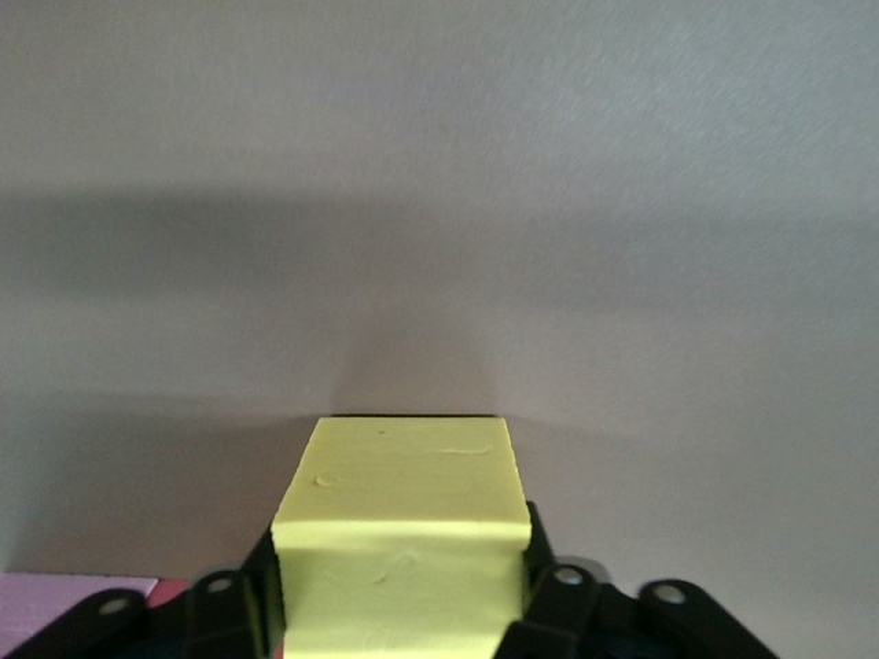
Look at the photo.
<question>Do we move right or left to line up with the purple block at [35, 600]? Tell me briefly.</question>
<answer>The purple block at [35, 600] is positioned to the gripper's left.</answer>
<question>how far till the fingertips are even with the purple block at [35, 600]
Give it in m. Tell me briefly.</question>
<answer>The axial distance from the jaws to the purple block at [35, 600] is 0.038m.</answer>
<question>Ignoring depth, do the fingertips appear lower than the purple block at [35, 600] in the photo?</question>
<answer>No.</answer>
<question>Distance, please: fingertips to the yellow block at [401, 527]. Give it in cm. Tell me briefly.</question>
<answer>The gap from the gripper tips to the yellow block at [401, 527] is around 4.6cm.</answer>
